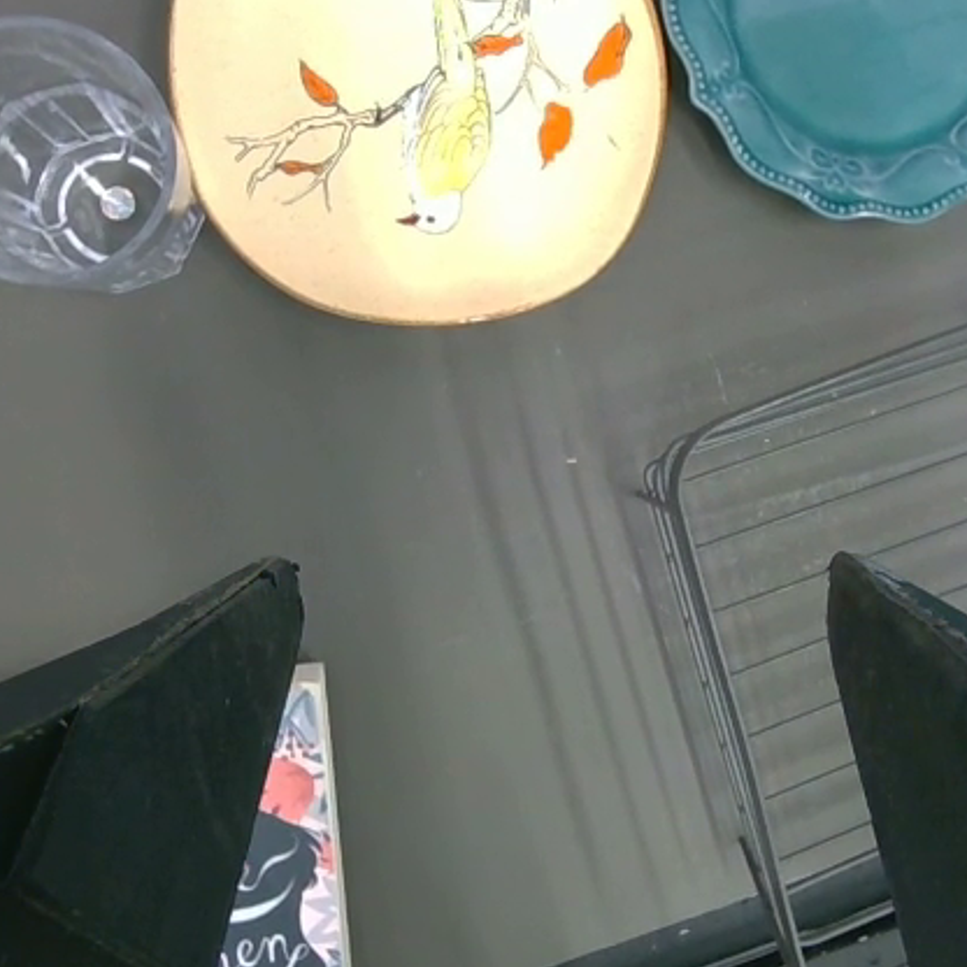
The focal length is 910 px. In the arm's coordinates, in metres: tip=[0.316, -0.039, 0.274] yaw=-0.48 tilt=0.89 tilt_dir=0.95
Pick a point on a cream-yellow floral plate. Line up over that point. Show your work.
Cream-yellow floral plate: at (414, 112)
Spot straight below the gripper: (467, 509)
Gap right in the image ≈ -0.023 m
Gap up in the image ≈ 0.168 m
Image right, in the arm's axes = (cos(yaw), sin(yaw)) = (cos(-0.48), sin(-0.48)) = (0.887, -0.462)
Image up, in the arm's axes = (-sin(yaw), cos(yaw)) = (0.462, 0.887)
Move = gap right * image right + gap up * image up = -0.023 * (0.887, -0.462) + 0.168 * (0.462, 0.887) = (0.057, 0.160) m
Goal = tip + move = (0.316, -0.039) + (0.057, 0.160) = (0.373, 0.121) m
Distance to move = sqrt(0.057^2 + 0.160^2) = 0.170 m
Lined up before the move (within 0.02 m)? 0.170 >= 0.02, so no
